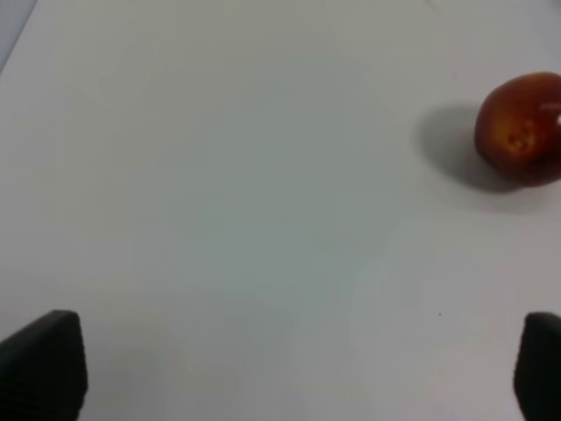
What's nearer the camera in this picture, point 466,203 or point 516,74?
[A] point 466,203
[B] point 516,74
[A]

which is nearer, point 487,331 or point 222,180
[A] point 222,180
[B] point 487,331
[B]

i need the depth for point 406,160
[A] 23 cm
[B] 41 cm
[B]

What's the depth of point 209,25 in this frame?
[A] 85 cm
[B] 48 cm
[B]

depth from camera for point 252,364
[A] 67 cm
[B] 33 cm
[B]

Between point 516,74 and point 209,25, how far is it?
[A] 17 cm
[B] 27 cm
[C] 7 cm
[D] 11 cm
[B]

